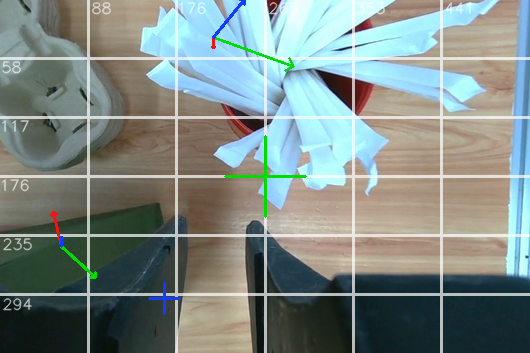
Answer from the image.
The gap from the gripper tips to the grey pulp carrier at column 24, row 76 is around 26.9 cm.
